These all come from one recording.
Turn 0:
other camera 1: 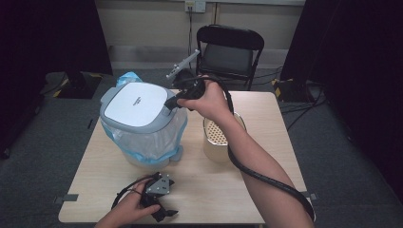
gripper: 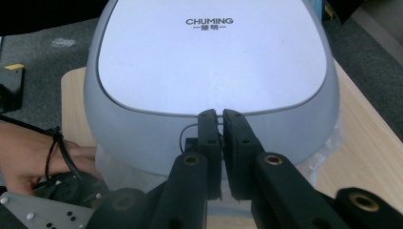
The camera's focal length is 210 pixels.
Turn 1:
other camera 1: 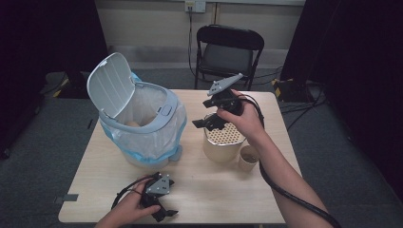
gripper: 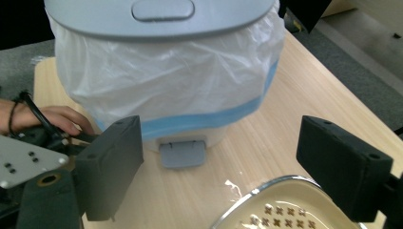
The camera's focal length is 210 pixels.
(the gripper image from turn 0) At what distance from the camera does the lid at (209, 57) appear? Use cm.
The range from the camera to the lid at (209, 57) is 14.1 centimetres.
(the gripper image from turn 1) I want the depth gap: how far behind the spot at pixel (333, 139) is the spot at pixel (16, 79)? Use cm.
The distance from the camera to the spot at pixel (16, 79) exceeds that to the spot at pixel (333, 139) by 121.4 centimetres.
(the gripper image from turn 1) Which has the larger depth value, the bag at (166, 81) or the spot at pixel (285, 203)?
Measured from the camera, the farther of the bag at (166, 81) and the spot at pixel (285, 203) is the spot at pixel (285, 203).
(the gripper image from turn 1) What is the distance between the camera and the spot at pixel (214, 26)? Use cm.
The spot at pixel (214, 26) is at a depth of 13.5 centimetres.
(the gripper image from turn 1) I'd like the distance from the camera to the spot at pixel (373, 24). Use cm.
The camera depth at the spot at pixel (373, 24) is 162.4 centimetres.
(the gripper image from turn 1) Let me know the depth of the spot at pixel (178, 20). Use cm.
The range from the camera to the spot at pixel (178, 20) is 13.4 centimetres.
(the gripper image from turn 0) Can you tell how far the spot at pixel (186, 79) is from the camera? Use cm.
The camera depth at the spot at pixel (186, 79) is 13.0 centimetres.
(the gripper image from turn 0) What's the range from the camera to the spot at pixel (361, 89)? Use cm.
From the lens, the spot at pixel (361, 89) is about 116.7 centimetres away.
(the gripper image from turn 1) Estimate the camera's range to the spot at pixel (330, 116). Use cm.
The distance between the camera and the spot at pixel (330, 116) comes out to 39.2 centimetres.
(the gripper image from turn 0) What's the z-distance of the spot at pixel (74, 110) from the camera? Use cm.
By my estimate, the spot at pixel (74, 110) is 42.0 centimetres from the camera.
